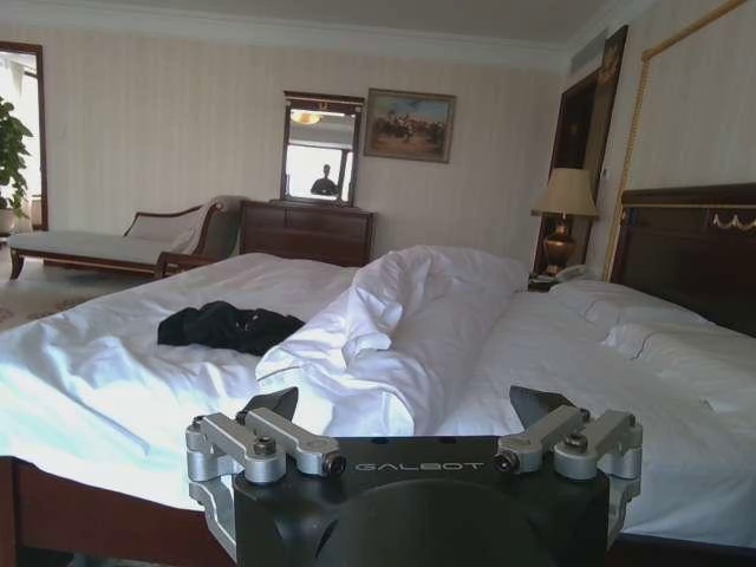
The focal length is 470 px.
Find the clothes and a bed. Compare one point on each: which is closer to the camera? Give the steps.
Clothes: pixel (229, 326), depth: about 114.4 cm
Bed: pixel (567, 353), depth: about 147.0 cm
Comparison: 114.4 < 147.0
Closer: clothes
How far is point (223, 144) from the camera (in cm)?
430.9
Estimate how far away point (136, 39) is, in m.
4.167
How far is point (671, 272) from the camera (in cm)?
210.2
